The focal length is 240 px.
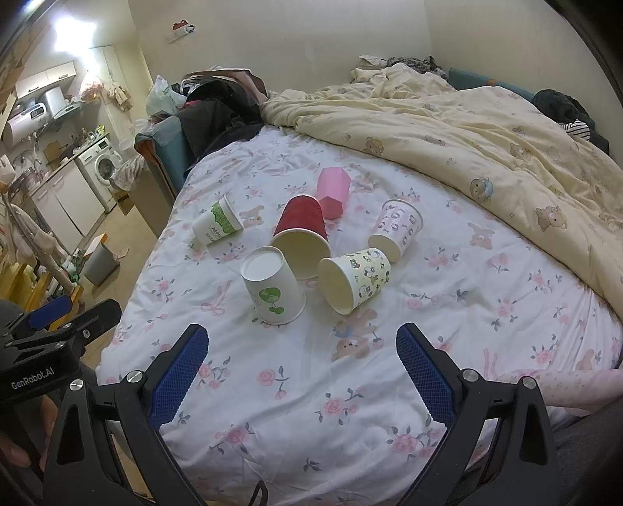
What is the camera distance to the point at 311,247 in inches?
12.20

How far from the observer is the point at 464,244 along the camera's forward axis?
31.1 centimetres

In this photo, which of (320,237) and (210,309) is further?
(210,309)

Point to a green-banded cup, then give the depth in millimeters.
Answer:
[216, 226], 403 millimeters

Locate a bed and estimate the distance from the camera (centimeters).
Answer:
(273,389), 23.5 centimeters

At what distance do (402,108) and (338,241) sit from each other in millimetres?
648

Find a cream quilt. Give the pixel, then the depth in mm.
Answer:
(448, 129), 487 mm

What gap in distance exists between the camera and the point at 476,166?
351mm

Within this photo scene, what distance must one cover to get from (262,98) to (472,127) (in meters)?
1.07

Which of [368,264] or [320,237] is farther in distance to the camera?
[320,237]

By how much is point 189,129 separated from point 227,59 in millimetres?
1085

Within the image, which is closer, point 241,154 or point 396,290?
point 396,290

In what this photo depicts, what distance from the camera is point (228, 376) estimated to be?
9.78 inches

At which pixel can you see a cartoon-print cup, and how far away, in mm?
[354, 278], 253 mm

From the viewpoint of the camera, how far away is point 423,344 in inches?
3.40

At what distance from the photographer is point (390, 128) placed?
0.51 meters

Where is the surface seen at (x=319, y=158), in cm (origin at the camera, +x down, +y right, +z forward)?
(-27.1, 4.8, 60.5)

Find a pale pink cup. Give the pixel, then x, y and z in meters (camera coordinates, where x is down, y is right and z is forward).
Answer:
[397,228], at (-0.042, 0.131, 0.308)

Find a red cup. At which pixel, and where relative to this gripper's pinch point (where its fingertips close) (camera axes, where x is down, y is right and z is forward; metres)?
[302, 234], offset (-0.067, -0.001, 0.168)

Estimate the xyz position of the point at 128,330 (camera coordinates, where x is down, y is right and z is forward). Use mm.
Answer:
(111, -270, 291)

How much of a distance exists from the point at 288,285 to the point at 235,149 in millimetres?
652

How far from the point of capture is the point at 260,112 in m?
1.01

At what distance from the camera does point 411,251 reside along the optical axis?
33.6 cm
